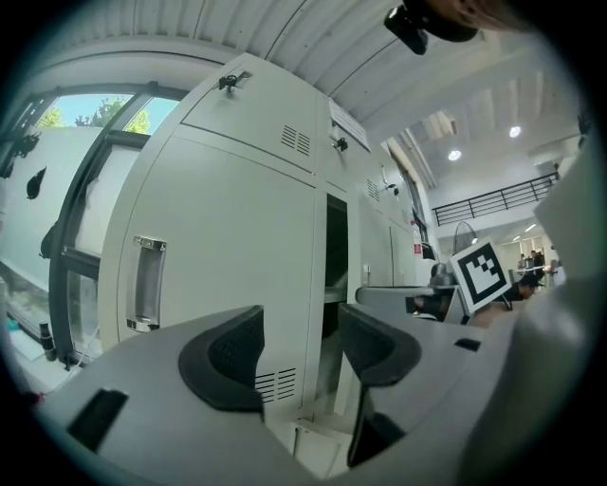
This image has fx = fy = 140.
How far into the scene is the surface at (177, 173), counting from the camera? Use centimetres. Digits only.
14.3
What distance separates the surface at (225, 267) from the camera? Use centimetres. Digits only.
16.3
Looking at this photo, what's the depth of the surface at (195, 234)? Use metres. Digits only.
0.150
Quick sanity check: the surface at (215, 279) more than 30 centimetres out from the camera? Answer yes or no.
No
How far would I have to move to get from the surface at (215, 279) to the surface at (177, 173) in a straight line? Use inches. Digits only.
5.8
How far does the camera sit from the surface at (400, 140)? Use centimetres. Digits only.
337.1
